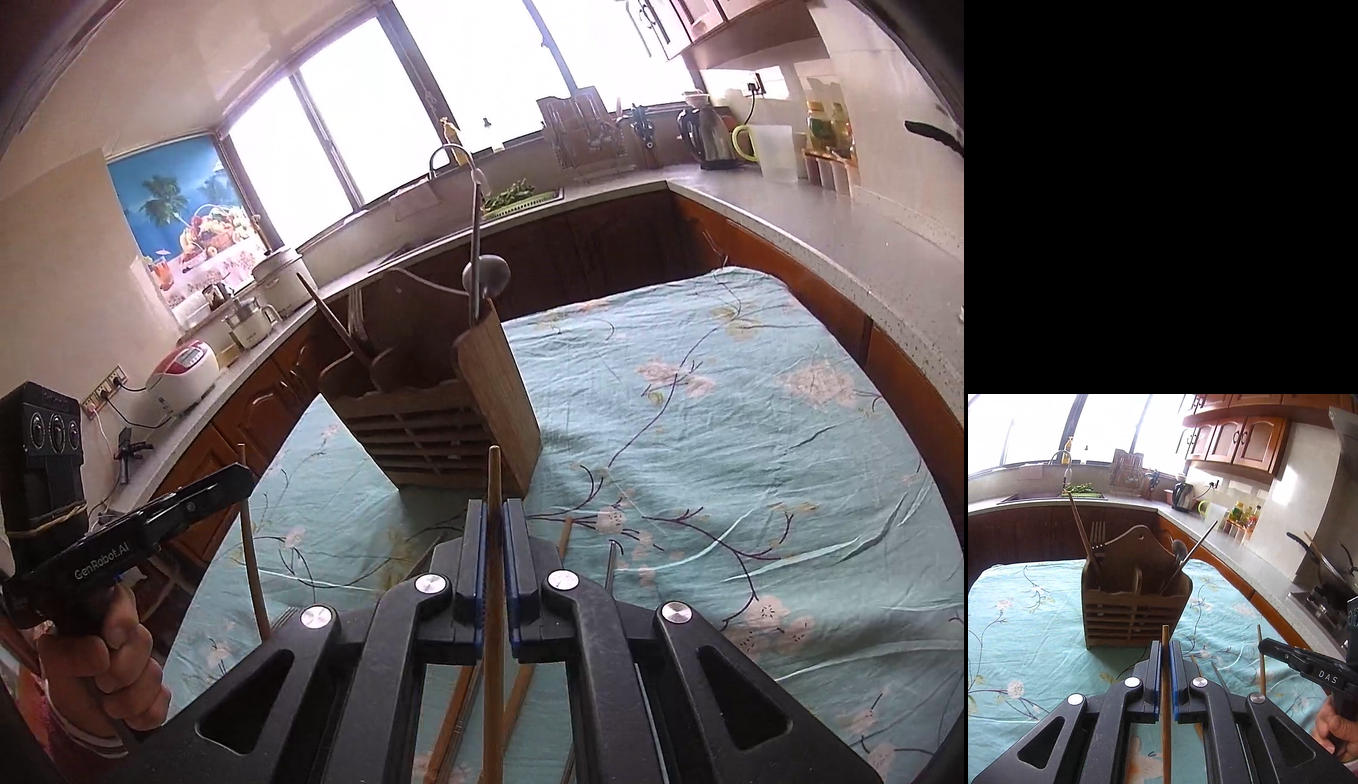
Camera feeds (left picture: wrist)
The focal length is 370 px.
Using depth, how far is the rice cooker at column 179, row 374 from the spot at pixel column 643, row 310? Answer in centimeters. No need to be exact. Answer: About 128 cm.
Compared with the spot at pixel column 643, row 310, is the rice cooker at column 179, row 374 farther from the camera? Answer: Yep.
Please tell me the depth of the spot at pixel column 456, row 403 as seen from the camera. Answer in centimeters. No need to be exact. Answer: About 23 cm.
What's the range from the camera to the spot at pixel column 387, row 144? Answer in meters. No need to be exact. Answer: About 1.41 m.
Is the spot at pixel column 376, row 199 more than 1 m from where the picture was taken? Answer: Yep.
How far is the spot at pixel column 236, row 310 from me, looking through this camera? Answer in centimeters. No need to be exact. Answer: About 118 cm.
